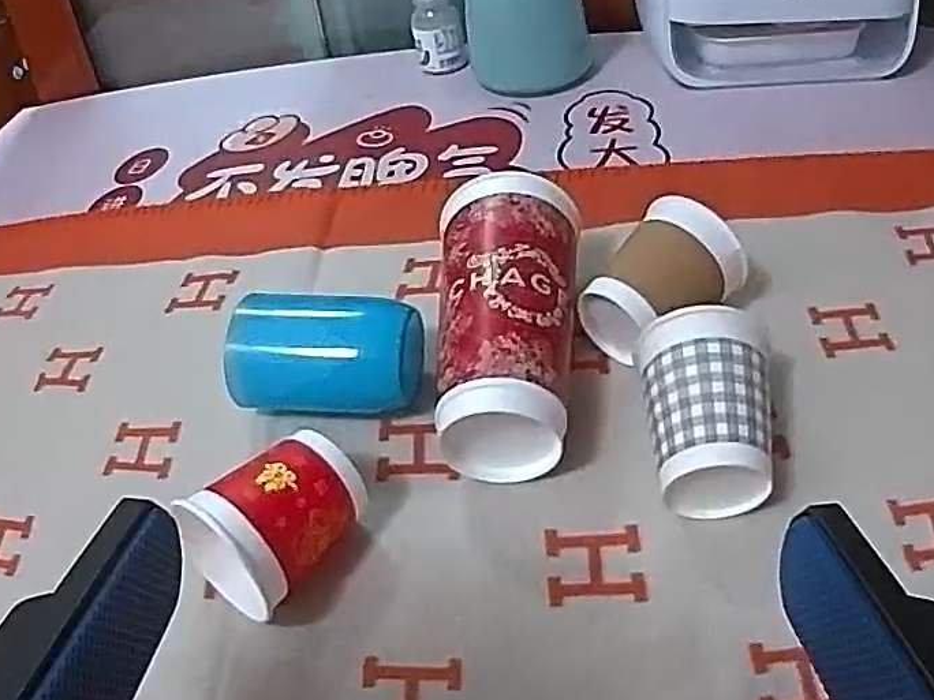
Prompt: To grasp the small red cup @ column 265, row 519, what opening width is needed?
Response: 5.9 centimetres.

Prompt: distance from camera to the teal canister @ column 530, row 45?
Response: 73.9 centimetres.

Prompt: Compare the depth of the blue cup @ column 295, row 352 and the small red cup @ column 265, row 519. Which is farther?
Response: The blue cup.

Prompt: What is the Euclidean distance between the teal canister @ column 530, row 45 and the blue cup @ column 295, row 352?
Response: 41.2 centimetres.

